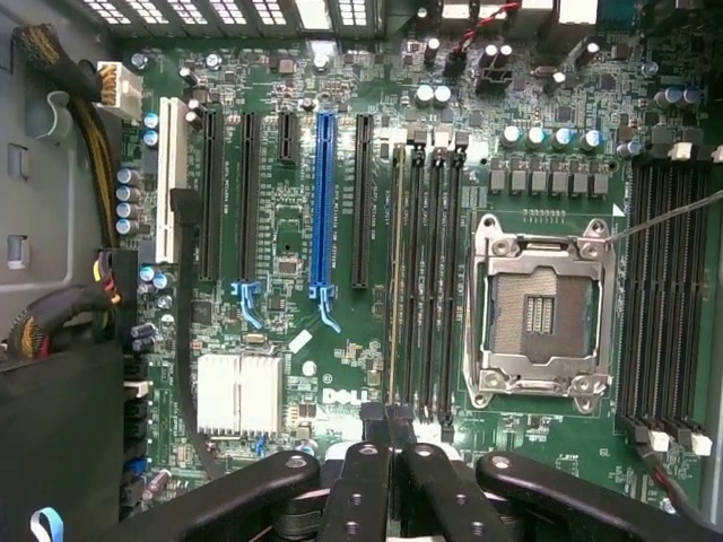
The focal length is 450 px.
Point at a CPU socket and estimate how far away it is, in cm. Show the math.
Pixel: (540, 290)
Edges: (535, 394), (542, 236)
Size in pixels = sqrt((542 - 535)**2 + (394 - 236)**2) = 158 px
Actual size ~ 8.2 cm
Distance from the camera = focal length * actual size / size in pixels = 450 * 8.2 / 158 = 23.4 cm
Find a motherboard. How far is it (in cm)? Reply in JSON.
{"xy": [415, 203], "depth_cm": 23.2}
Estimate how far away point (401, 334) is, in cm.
23.5
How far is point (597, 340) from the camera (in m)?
0.226
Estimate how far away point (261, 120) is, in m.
0.238
